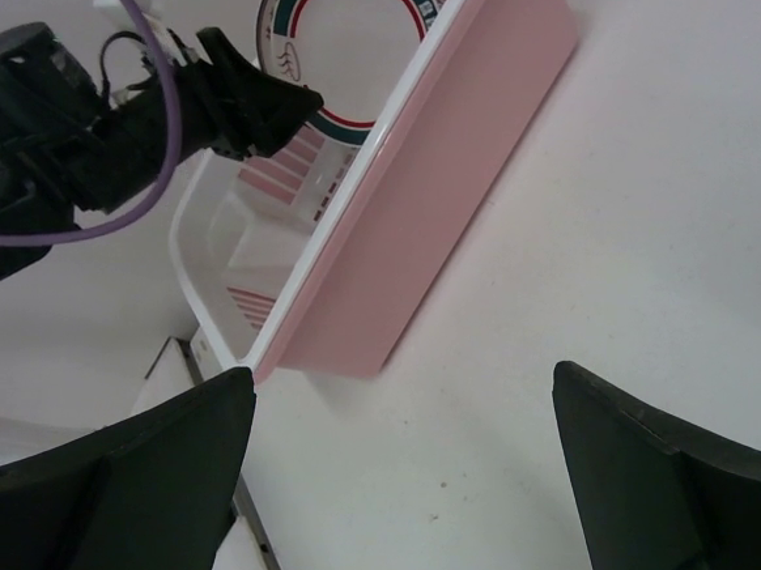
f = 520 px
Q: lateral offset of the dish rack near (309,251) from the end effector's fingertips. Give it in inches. Left 3.0 in
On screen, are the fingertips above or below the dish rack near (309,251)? Below
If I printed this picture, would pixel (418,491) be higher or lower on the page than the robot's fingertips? Lower
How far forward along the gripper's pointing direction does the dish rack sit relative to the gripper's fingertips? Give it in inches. 7.6 in
